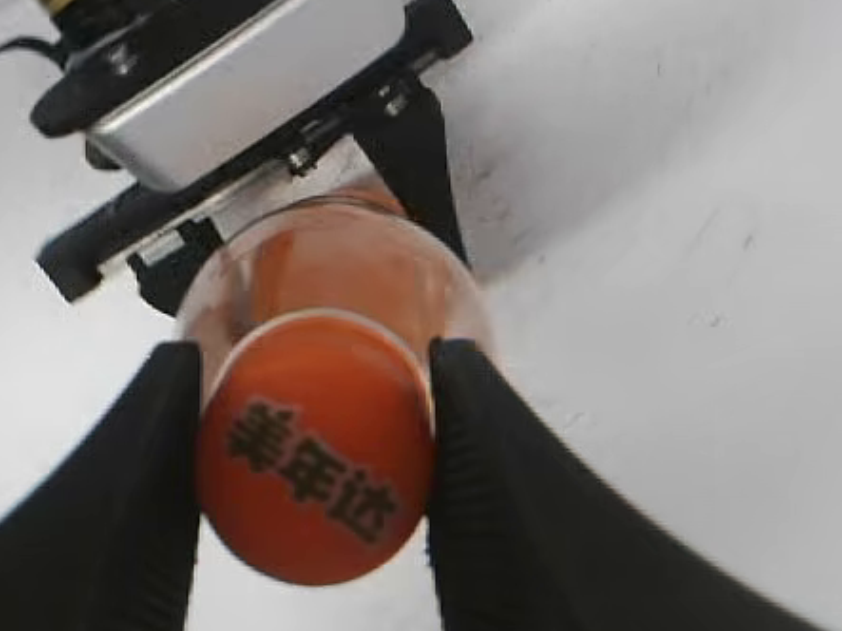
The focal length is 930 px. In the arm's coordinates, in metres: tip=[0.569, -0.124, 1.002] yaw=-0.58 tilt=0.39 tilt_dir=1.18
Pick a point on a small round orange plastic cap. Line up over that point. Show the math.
Small round orange plastic cap: pixel (314, 460)
Where the gripper would land: (318, 422)
Gap right in the image ≈ 0.001 m
Gap up in the image ≈ 0.001 m
Image right, in the arm's axes = (cos(yaw), sin(yaw)) = (cos(-0.58), sin(-0.58)) = (0.836, -0.548)
Image up, in the arm's axes = (-sin(yaw), cos(yaw)) = (0.548, 0.836)
Move = gap right × image right + gap up × image up = 0.001 × (0.836, -0.548) + 0.001 × (0.548, 0.836) = (0.001, 0.000) m
Goal = tip + move = (0.569, -0.124) + (0.001, 0.000) = (0.570, -0.124) m
Length of the move = √(0.001² + 0.000²) = 0.001 m
Lined up already (within 0.02 m)? 0.001 < 0.02, so yes
